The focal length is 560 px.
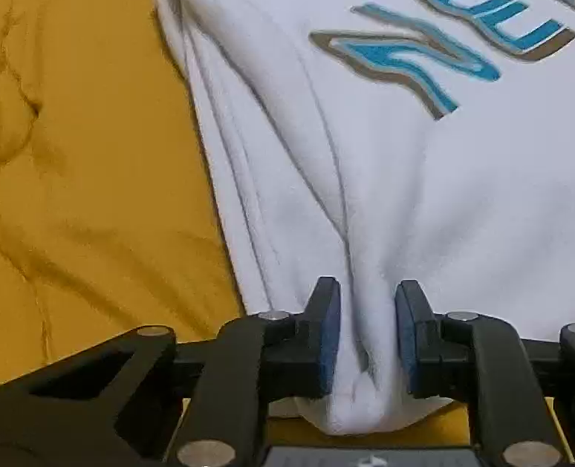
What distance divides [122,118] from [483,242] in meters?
0.155

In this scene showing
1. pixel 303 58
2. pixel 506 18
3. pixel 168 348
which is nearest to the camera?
pixel 168 348

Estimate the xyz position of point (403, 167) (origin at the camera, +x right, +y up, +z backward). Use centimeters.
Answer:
(3.8, 2.2, -17.8)

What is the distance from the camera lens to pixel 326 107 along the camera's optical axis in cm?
19.2

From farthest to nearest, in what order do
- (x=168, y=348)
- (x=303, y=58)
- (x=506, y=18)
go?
(x=506, y=18)
(x=303, y=58)
(x=168, y=348)

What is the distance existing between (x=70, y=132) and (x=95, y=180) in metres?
0.031

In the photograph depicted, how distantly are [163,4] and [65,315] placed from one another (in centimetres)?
15.4

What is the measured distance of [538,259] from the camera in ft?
0.566

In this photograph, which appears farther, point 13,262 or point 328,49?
point 328,49

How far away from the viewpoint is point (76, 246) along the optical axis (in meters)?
0.179

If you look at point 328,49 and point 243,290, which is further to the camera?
point 328,49

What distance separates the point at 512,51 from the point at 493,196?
0.102m

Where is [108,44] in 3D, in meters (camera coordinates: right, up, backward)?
(-0.092, 0.090, -0.252)

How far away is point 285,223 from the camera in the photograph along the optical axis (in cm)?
17.5

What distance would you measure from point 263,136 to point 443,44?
0.106 meters

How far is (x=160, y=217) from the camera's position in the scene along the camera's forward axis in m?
0.197

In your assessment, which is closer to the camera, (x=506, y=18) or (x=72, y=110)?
(x=72, y=110)

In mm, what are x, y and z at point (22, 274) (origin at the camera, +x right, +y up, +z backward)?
(-91, -16, -172)

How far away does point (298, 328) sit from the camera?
4.33 inches

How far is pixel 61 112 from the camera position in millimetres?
223

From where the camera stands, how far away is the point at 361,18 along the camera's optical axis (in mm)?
244

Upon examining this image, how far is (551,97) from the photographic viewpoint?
219 millimetres

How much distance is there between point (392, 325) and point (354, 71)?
0.112 m
